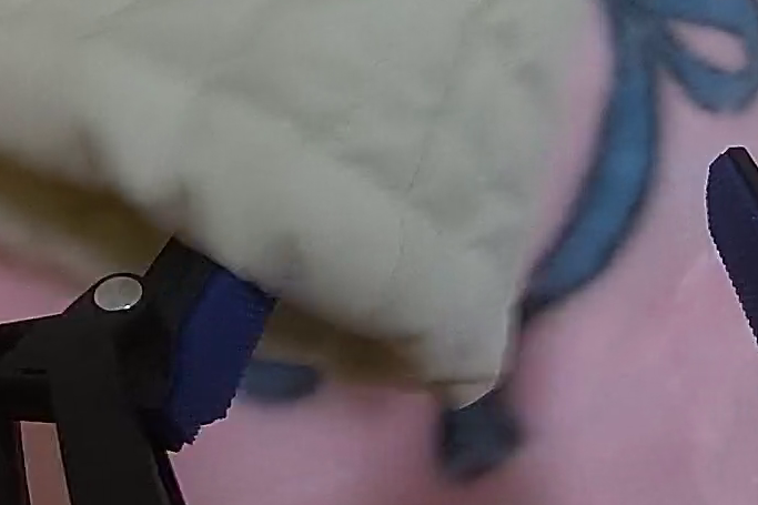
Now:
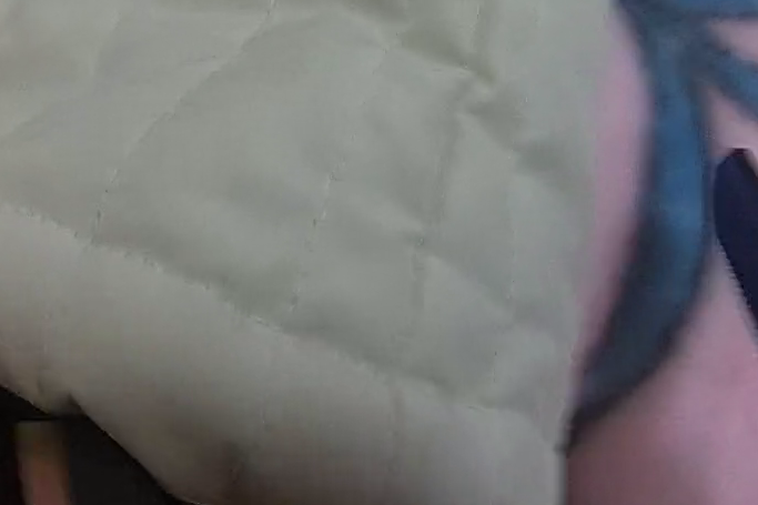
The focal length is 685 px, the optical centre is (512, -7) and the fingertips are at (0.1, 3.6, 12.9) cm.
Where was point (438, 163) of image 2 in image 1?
[453, 61]
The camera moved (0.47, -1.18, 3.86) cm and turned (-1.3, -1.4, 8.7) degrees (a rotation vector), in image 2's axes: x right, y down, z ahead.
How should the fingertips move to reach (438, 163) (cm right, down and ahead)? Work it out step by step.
Same point in image 1: (453, 61)
Lens distortion: small
With the camera's turn undone = (453, 61) rotated by (1.3, 1.4, -8.7) degrees = (480, 52)
Parallax in y = 52 - 163 = -111 px
Pixels from centre = 52 - (-7) = 59 px
Depth = (focal length * move down - pixels from centre * move ahead) / parallax = (685 * (-1.18) - 59 * 3.86) / (-111) = (-808.3 - 227.74) / (-111) = -1036.04 / (-111) = 9.3 cm
Right of the camera = (x - centre x) * depth / focal length = (438 - 512) * 9.3 / 685 = -1.0 cm
Down from the camera = (y - centre y) * depth / focal length = (163 - (-7)) * 9.3 / 685 = 2.3 cm
Offset = (right, down, depth) - fingertips = (-1.0, 2.3, 9.3) - (0.1, 3.6, 12.9) = (-1.1, -1.3, -3.6) cm
Is that point where the fingertips would close? no
